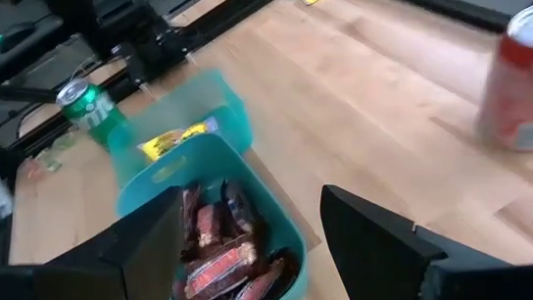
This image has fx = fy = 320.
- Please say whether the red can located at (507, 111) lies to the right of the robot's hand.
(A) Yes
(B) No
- (A)
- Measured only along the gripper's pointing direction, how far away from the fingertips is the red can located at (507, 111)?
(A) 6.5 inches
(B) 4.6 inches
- (A)
